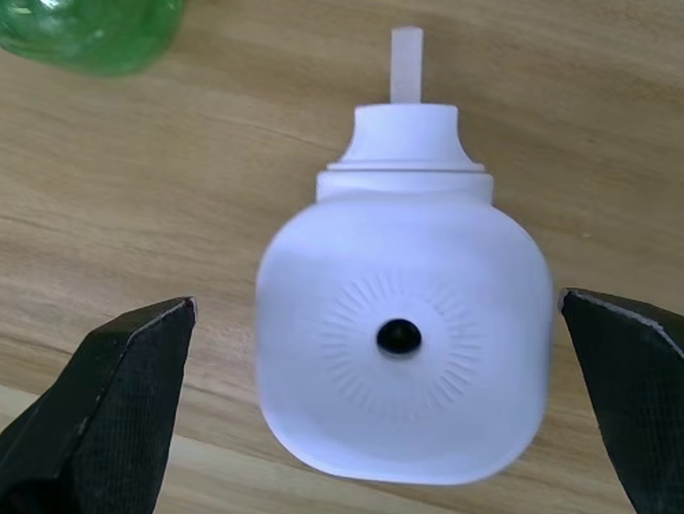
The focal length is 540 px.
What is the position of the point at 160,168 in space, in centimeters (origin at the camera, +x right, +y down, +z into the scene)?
(-4.7, -2.3, 13.7)

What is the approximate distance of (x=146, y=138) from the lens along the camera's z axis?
137mm

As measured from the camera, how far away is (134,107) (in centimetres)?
13.6

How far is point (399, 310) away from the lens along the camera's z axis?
0.091 metres

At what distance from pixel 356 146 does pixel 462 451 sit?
58 mm

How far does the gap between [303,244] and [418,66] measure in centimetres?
5.6

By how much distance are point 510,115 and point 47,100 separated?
11.8 centimetres

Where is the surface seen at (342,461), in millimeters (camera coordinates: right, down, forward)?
(0, 36, 94)

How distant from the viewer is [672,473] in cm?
6.9

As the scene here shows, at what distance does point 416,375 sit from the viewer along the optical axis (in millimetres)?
92

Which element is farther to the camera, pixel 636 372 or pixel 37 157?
pixel 37 157

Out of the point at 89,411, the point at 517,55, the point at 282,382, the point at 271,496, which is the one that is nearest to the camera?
the point at 89,411

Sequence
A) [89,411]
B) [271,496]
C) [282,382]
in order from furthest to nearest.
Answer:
[271,496], [282,382], [89,411]

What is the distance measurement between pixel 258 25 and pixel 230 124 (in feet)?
0.082

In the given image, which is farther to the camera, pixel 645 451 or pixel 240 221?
pixel 240 221

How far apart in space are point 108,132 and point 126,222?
0.078ft

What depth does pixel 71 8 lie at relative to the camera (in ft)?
0.329

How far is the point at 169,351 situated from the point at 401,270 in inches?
1.57

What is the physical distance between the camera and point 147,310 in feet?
0.293

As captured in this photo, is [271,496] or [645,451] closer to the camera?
[645,451]

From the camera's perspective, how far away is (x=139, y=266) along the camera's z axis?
14.2 cm

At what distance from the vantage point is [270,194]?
0.442 ft

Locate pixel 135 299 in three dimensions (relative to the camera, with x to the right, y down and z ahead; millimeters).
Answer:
(-56, 11, 143)
